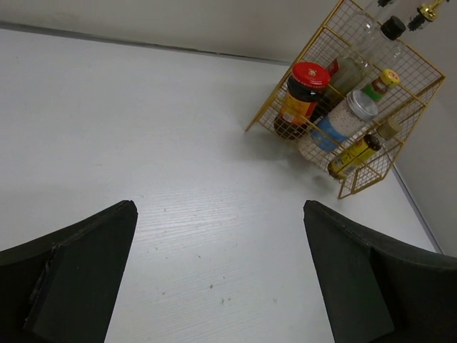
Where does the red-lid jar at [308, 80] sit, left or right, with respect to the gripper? right
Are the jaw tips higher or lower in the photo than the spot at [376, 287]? higher
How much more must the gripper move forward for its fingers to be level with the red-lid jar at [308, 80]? approx. 31.9 centimeters
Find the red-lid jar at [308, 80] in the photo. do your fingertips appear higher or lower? lower
